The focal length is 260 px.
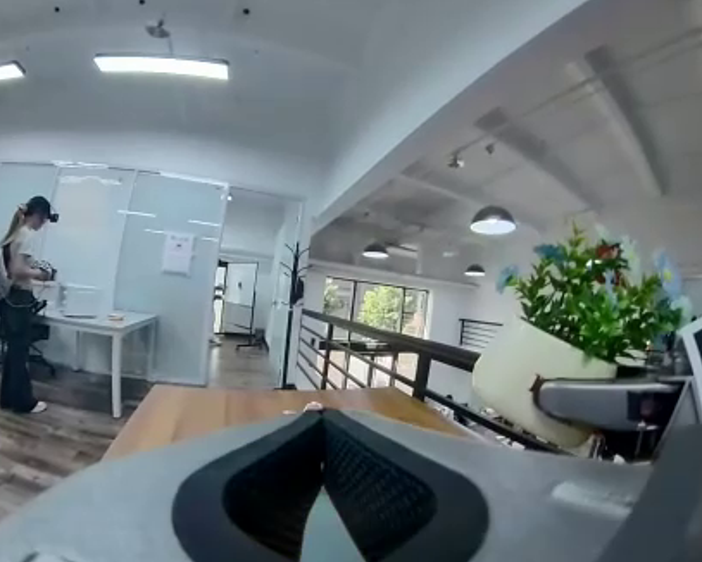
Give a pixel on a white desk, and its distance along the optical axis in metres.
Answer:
(97, 330), 1.475 metres

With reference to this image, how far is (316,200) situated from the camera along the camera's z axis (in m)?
3.237

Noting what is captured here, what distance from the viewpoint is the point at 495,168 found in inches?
156.75

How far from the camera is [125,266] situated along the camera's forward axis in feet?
7.591

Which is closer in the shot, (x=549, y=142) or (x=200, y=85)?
(x=200, y=85)

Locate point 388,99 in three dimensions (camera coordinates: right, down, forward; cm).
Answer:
(31.7, -141.5, 179.9)

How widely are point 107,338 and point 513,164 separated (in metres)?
6.186

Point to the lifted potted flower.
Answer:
(575, 326)

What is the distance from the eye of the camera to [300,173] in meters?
3.161

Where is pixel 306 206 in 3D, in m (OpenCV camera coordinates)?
(-0.557, -0.952, 3.184)

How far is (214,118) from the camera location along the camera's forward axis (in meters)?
2.714

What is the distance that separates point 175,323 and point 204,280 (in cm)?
60.9

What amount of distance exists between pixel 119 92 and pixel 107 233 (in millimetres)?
1893

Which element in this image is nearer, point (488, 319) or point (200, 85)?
point (200, 85)

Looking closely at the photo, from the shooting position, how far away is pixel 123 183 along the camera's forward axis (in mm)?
2284

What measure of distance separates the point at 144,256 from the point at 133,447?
9.102ft

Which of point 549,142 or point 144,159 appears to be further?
point 549,142

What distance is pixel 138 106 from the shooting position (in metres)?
2.292

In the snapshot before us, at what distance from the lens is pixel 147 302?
7.964 feet
